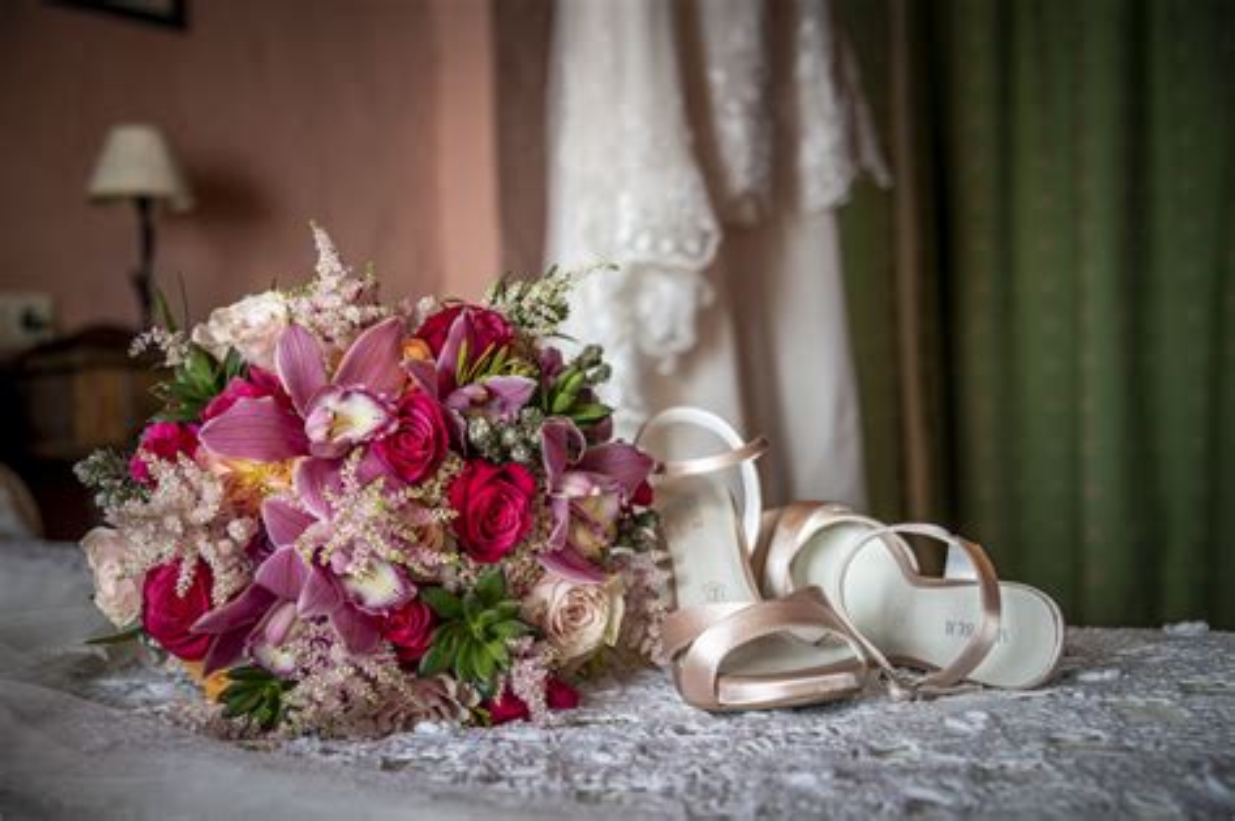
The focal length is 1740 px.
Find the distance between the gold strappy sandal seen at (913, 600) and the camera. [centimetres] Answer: 95.5 centimetres
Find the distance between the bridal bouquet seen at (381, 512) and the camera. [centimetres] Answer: 83.7 centimetres
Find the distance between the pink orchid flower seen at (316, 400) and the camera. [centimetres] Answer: 85.4 centimetres
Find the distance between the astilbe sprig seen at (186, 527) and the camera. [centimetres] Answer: 85.1 centimetres
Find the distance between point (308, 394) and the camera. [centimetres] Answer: 86.0 centimetres
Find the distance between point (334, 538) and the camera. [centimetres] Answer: 83.4 centimetres
